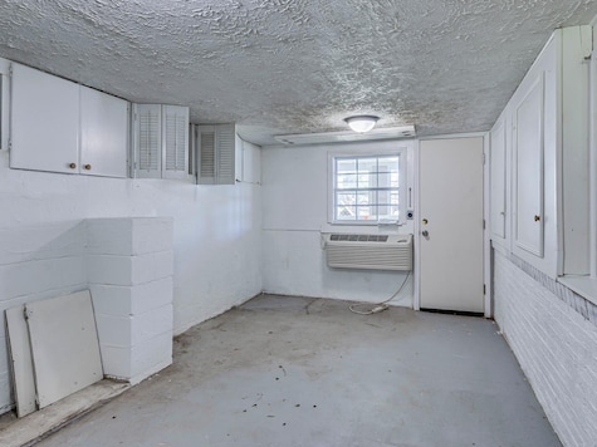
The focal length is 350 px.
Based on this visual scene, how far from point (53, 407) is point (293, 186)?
3392 mm

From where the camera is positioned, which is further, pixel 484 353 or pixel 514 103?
pixel 484 353

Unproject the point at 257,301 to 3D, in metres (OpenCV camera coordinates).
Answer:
(-0.53, 1.04, 4.81)

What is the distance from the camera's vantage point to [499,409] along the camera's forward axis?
84.5 inches

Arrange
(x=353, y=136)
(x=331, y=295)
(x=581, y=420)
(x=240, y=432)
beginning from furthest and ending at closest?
(x=331, y=295) > (x=353, y=136) > (x=240, y=432) > (x=581, y=420)

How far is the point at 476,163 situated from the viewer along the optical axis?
3.88m

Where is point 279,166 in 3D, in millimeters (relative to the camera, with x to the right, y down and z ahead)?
(-246, -823, 5024)

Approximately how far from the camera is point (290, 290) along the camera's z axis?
507cm

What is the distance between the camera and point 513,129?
250 cm

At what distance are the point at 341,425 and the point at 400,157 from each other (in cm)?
318

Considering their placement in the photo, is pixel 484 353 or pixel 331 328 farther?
pixel 331 328

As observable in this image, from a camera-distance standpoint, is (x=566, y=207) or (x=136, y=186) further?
(x=136, y=186)

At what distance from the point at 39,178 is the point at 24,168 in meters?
0.12

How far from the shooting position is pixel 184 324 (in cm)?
377

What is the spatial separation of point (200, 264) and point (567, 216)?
135 inches

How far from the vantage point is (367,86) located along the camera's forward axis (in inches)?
96.2

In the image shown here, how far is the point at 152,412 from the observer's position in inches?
91.9

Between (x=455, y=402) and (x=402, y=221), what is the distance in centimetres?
240

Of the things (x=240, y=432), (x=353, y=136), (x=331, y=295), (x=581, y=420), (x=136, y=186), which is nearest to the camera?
(x=581, y=420)

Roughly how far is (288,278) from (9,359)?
126 inches

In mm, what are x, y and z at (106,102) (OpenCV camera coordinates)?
(-1455, -935, 2807)

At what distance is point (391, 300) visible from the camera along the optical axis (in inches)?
175

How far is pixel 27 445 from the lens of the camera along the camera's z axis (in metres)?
2.05
